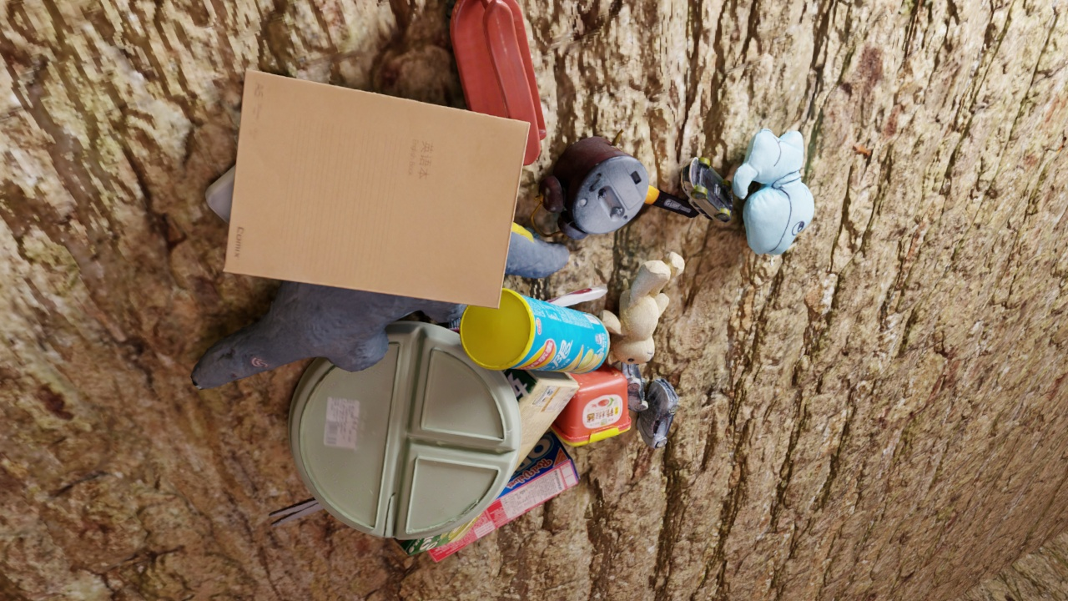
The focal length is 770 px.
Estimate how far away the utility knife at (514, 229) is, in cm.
73.8
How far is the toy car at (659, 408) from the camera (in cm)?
101.1
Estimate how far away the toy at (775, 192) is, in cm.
85.4
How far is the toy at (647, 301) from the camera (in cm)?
85.8
